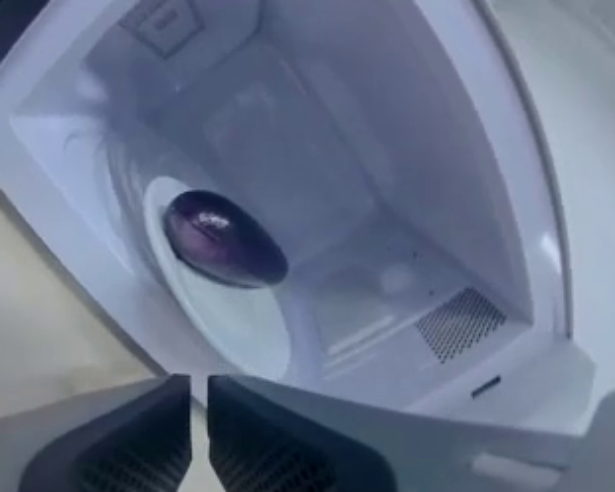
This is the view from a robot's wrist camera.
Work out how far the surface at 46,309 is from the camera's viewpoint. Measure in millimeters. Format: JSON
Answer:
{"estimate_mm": 116}
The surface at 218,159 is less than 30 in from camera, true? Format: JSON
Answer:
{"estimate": true}
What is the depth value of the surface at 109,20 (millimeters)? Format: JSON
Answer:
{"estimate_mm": 95}
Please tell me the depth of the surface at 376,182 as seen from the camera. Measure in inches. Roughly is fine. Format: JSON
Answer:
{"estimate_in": 16}
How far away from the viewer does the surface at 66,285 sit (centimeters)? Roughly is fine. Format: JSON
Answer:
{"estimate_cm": 13}
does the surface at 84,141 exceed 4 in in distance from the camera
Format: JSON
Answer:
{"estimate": true}
